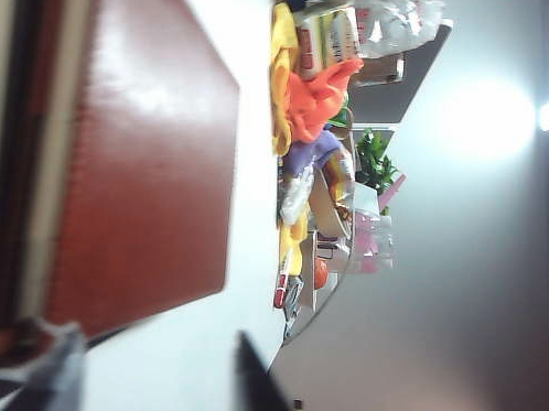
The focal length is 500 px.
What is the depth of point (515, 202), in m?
4.301
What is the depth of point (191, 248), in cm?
25.9
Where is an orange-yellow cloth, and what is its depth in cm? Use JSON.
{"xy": [282, 44], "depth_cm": 80.4}
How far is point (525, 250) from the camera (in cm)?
428.2
